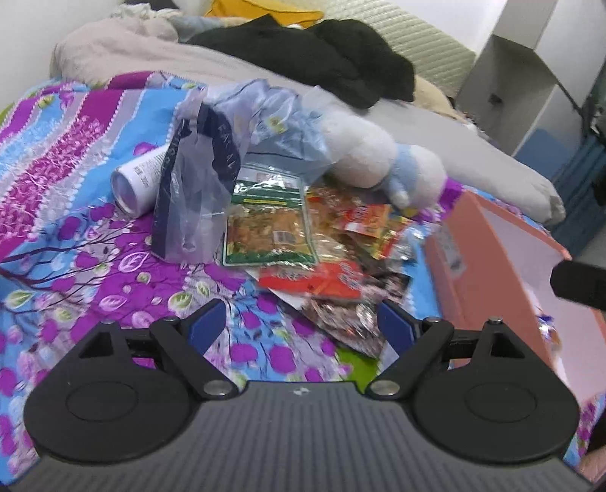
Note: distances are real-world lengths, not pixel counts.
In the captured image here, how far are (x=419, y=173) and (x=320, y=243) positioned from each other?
0.202 meters

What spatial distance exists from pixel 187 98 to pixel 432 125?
2.263ft

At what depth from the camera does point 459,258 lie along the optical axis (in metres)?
0.321

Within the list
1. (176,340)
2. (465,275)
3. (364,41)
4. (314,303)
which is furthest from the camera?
(364,41)

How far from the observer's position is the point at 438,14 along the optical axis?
4.246ft

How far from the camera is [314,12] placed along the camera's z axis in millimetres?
1243

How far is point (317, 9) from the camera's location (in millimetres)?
1282

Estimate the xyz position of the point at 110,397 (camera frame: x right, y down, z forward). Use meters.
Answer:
(-0.044, 0.037, 0.046)

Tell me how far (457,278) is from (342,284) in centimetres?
15.7

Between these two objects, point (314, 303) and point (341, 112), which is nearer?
point (314, 303)

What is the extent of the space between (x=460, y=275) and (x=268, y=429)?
333 mm

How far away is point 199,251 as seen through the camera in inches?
9.51

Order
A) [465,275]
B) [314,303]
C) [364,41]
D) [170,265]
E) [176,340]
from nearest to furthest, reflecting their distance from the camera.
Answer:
[176,340] < [170,265] < [314,303] < [465,275] < [364,41]

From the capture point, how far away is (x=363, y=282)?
0.960 feet

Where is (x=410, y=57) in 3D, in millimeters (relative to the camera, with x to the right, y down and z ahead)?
(704, -1175, 1483)

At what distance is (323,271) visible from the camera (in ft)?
0.945

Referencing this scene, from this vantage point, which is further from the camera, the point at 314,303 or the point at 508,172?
the point at 508,172

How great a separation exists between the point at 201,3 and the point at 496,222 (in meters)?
1.945

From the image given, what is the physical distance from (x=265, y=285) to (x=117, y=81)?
46.3 cm

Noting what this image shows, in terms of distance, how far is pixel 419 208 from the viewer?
43.2 centimetres

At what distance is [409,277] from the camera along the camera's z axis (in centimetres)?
31.4

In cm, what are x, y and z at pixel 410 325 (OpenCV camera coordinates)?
(4.4, 3.6, 10.6)

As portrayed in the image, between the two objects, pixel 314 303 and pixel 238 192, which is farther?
pixel 238 192
